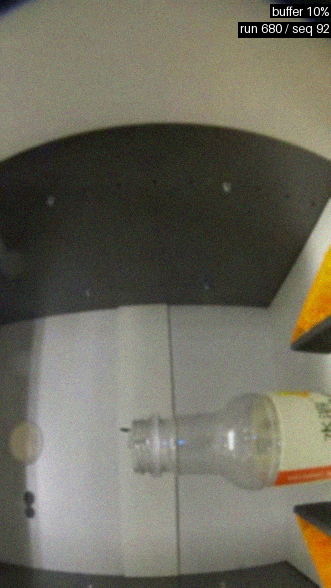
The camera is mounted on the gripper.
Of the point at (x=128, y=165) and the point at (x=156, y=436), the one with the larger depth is the point at (x=128, y=165).
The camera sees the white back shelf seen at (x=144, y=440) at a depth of 6.4 inches.
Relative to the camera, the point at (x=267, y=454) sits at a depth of 5.6 inches.
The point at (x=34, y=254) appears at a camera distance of 11.8 inches.
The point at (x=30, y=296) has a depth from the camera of 14.4 inches.
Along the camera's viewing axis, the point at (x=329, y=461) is 5.5 inches out.
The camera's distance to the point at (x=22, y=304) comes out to 14.8 inches.
